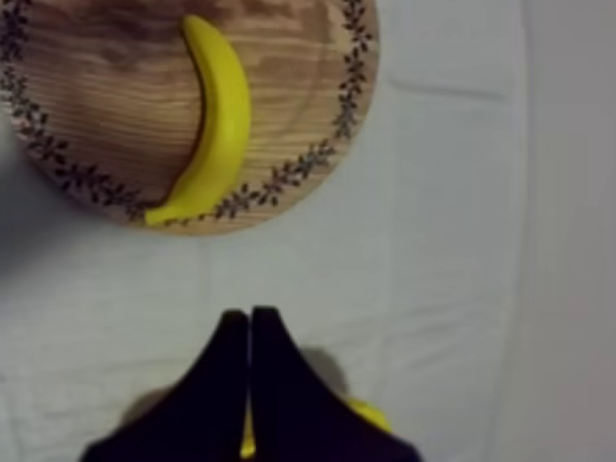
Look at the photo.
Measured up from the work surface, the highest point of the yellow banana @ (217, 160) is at 3.9 cm.
